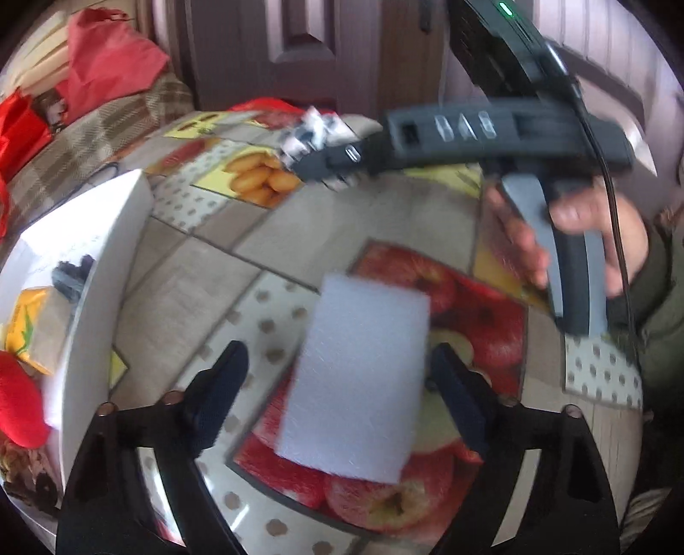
Using depth, how far is the spot at (323,155) from the cloth near (312,128) (meters)?

approx. 0.022 m

Tell me how far it is between the spot at (204,396) and the fruit-print tablecloth near (299,239). [meters]

approx. 0.126 m

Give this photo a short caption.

Gripper reaching for a pale block

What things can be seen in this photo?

A pale block, dark gripper fingers, a hand holding a grey and black device, an open white box of items, red bags and a patterned tablecloth are in view.

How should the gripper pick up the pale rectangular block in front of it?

Squeeze its long sides gently

Work out which of the fruit-print tablecloth near (299,239) and the spot at (323,155) is closer to the camera.

the spot at (323,155)

